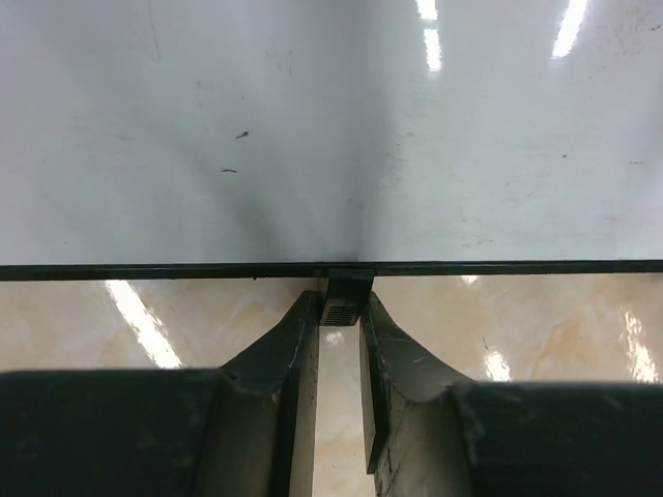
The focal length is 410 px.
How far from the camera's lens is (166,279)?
0.460ft

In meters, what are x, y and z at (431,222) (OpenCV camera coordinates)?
(0.036, -0.010, 0.156)

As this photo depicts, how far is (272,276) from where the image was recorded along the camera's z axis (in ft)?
0.484

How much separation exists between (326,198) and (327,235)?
1.4cm

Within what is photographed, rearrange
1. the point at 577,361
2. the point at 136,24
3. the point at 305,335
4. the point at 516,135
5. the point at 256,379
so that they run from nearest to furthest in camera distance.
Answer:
the point at 256,379, the point at 305,335, the point at 136,24, the point at 516,135, the point at 577,361

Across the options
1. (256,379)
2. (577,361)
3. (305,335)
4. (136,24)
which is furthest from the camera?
(577,361)

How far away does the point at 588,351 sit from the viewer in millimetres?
181

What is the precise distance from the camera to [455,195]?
0.155 metres

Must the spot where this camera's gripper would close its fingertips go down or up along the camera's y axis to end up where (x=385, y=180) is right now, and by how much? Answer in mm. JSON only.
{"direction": "up", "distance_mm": 44}

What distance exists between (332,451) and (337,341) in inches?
2.05

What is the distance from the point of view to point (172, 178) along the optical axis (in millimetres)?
136

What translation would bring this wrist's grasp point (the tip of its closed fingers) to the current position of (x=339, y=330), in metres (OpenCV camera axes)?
(0.000, 0.012, 0.008)

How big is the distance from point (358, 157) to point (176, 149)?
0.204 feet

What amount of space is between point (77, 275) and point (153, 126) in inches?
2.25

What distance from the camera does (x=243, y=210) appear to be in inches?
5.61

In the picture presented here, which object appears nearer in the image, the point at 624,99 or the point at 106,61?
the point at 106,61

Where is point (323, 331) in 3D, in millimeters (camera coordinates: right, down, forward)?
(-5, 32, 156)

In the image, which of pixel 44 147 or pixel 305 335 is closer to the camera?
pixel 305 335

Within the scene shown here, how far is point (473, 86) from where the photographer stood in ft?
0.478

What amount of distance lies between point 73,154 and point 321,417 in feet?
0.434

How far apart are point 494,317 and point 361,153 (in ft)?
0.287

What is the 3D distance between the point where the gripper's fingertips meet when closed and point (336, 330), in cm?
1.4

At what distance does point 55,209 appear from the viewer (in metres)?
0.132

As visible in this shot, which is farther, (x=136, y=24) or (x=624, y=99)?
(x=624, y=99)

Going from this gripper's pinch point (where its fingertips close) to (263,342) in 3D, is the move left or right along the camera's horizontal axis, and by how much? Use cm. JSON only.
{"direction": "left", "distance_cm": 1.8}

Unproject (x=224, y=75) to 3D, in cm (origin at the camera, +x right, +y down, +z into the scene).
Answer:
(-3.7, -5.7, 13.1)

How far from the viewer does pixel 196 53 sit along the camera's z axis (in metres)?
0.128
